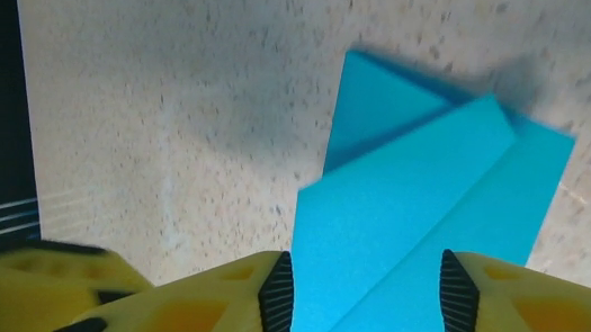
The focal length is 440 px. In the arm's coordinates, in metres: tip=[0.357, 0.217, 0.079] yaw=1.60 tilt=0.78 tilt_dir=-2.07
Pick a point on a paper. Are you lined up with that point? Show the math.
Paper: pixel (432, 169)
Going straight down, the gripper lands at: (503, 197)
Error right in the image ~ -0.021 m
Error up in the image ~ 0.009 m
Image right, in the arm's axes = (cos(yaw), sin(yaw)) = (cos(1.60), sin(1.60)) = (-0.029, 1.000)
Image up, in the arm's axes = (-sin(yaw), cos(yaw)) = (-1.000, -0.029)
Move = error right * image right + error up * image up = -0.021 * (-0.029, 1.000) + 0.009 * (-1.000, -0.029) = (-0.008, -0.021) m
New position = tip + move = (0.357, 0.217) + (-0.008, -0.021) = (0.349, 0.196) m
Distance to move = sqrt((-0.008)**2 + (-0.021)**2) = 0.022 m
Lined up (within 0.02 m)? 0.022 >= 0.02, so no
